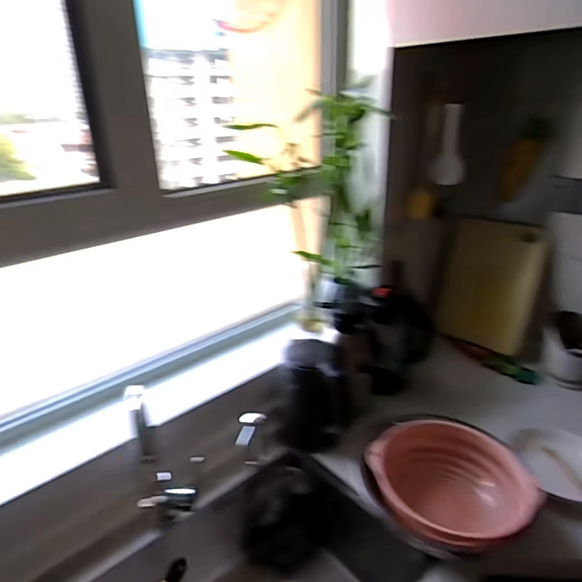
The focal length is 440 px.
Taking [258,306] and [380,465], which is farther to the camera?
[258,306]

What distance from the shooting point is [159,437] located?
85.4 cm

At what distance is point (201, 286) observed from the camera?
3.860ft

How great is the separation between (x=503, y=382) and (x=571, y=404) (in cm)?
16.2

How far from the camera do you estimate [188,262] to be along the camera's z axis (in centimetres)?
114.6

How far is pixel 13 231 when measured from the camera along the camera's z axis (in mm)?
961

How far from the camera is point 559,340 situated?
1.198 meters

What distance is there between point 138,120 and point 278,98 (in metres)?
0.517

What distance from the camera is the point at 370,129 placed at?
1110 mm

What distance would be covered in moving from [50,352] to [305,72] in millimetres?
946

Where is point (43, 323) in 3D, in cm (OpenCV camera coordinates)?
(-54.5, 7.1, 97.3)

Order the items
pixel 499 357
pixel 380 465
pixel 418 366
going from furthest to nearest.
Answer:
pixel 499 357 > pixel 418 366 > pixel 380 465

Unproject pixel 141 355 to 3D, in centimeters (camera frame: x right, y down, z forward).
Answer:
(-38.0, 16.5, 112.9)

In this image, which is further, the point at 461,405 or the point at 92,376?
the point at 461,405

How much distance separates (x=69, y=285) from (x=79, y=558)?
21.76 inches

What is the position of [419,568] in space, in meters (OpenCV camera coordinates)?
(0.233, 0.507, 0.808)

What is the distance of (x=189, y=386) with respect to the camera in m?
0.996

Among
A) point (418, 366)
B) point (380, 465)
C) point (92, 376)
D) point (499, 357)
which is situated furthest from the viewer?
point (499, 357)

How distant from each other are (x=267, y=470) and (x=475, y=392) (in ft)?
2.078

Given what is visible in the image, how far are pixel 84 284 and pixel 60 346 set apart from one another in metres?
0.151

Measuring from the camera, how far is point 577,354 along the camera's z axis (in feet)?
3.752

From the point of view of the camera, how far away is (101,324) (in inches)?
42.06

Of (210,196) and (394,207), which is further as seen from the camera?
(394,207)
